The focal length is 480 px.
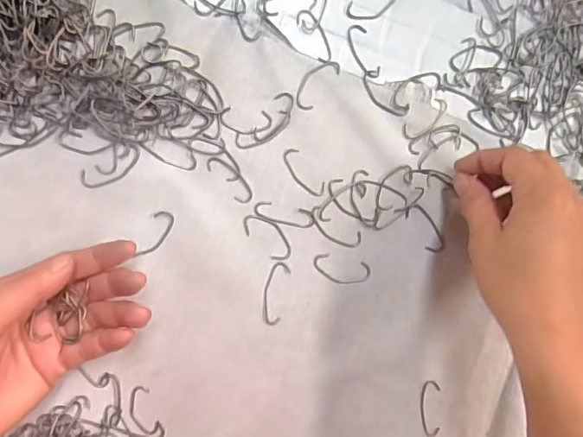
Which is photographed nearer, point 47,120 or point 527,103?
point 47,120

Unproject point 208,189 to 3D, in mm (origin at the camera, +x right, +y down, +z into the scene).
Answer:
(-53, -19, 310)

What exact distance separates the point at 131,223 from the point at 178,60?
10.7cm

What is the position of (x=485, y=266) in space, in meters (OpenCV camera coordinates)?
(0.106, 0.026, 0.263)

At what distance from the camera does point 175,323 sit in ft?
0.994

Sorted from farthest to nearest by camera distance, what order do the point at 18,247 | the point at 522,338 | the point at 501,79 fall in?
the point at 501,79 → the point at 18,247 → the point at 522,338

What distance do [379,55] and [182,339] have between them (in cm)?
22.7

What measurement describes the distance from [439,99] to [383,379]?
0.634ft

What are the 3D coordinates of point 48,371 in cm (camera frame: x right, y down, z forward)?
(-13.7, 8.7, 27.3)

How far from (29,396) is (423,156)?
0.280m

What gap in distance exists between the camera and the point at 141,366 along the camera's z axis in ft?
0.993

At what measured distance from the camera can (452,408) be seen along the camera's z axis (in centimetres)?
32.8

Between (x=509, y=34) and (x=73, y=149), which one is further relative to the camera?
(x=509, y=34)

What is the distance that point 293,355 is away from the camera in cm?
31.4

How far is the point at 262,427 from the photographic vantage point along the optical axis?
31.3cm

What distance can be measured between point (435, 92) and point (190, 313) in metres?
0.219

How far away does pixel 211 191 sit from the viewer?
31.0 cm

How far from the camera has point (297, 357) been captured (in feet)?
1.033

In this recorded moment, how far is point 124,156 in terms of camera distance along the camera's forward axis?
30.1 cm

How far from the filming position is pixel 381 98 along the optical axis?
12.81 inches

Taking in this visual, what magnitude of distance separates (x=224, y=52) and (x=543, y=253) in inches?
8.74

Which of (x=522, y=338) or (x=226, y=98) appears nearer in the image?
(x=522, y=338)

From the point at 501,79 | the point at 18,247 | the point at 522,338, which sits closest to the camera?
the point at 522,338
